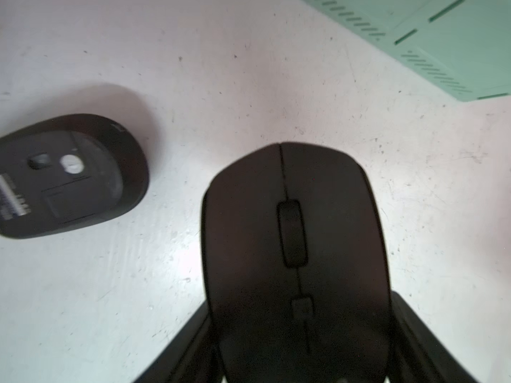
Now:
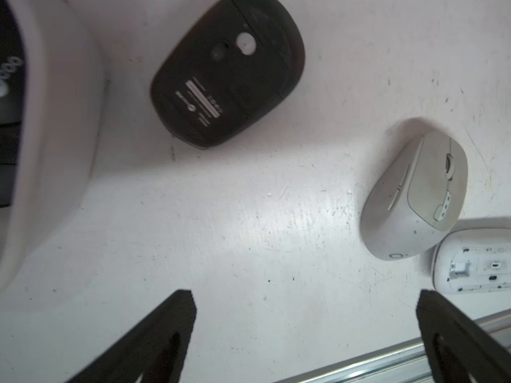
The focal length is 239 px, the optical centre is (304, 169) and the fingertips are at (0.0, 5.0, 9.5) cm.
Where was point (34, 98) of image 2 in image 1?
out of view
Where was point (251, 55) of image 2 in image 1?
[76, 175]
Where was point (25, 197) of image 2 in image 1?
out of view
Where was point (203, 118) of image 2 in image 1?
[6, 212]
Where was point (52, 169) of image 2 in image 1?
out of view
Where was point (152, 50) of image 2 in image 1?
[2, 118]
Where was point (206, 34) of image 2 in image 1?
[31, 142]
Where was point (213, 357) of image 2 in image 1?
out of view
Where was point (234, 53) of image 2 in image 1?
[56, 168]
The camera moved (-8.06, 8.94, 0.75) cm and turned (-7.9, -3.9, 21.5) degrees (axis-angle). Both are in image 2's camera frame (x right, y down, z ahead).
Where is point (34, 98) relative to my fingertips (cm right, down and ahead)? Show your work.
Match in image 1: out of view, so can't triangulate
Depth ≈ 9.2 cm
Right of the camera ≈ -10.5 cm
Down from the camera ≈ -2.6 cm
From the fingertips = (right, down, depth) − fingertips = (-10.5, -2.6, 9.2) − (0.0, 5.0, 9.5) = (-10.5, -7.6, -0.3) cm
Is that point where the fingertips would close? no
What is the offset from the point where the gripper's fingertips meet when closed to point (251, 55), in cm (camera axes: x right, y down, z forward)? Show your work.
Match in image 1: (76, 175)
Lens distortion: small
Without the rotation = (76, 175) rotated by (7.9, 3.9, -21.5) degrees = (119, 218)
Parallax in y = 218 − 55 = 163 px
Pixels from centre = 218 − 169 = 49 px
Depth = (focal length × move down − pixels from centre × move ahead) / parallax = (239 × 8.94 − 49 × 0.75) / 163 = (2136.66 − 36.75) / 163 = 2099.91 / 163 = 12.9 cm
Right of the camera ≈ -2.9 cm
Down from the camera ≈ -5.8 cm
From the fingertips = (right, down, depth) − fingertips = (-2.9, -5.8, 12.9) − (0.0, 5.0, 9.5) = (-2.9, -10.8, 3.4) cm
Is that point where the fingertips would close? no
